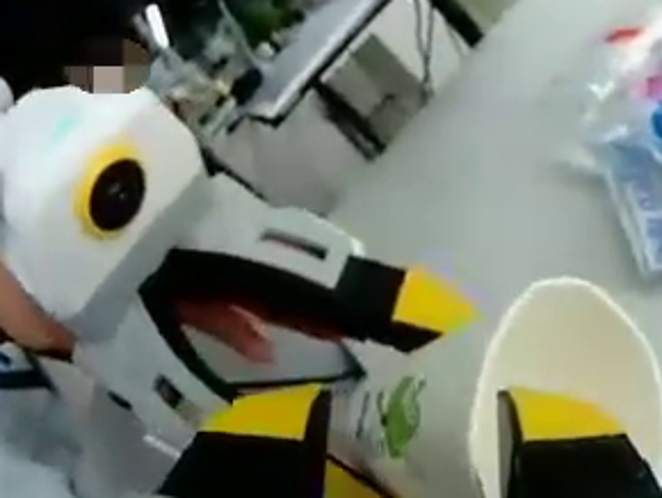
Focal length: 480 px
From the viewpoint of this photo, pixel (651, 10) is 9.1 inches away.
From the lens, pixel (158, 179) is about 5.6 inches away.
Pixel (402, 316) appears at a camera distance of 6.3 inches.
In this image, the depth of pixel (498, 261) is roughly 11.9 inches.
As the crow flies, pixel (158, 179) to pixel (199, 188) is 1.1 inches.
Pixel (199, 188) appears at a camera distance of 6.6 inches.
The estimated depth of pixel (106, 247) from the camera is 5.2 inches.
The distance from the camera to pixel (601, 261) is 9.2 inches.
